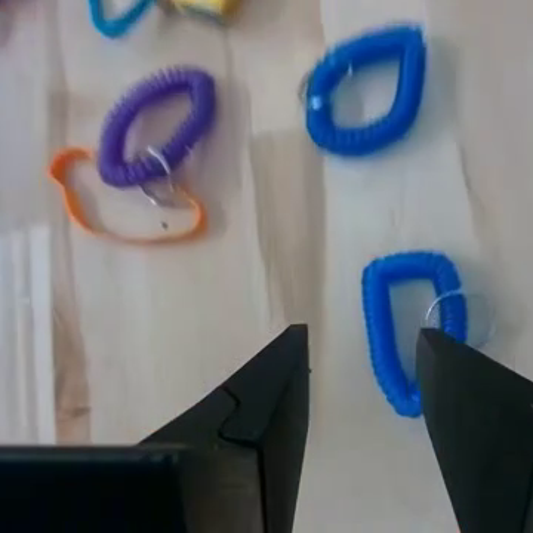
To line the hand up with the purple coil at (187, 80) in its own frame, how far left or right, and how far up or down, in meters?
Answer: 0.064 m to the left, then 0.062 m up
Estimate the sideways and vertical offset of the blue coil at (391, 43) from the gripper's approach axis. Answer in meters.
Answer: 0.018 m to the right, then 0.075 m up
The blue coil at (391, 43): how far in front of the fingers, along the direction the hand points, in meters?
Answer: Approx. 0.107 m
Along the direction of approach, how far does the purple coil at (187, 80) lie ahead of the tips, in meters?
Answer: Approx. 0.116 m
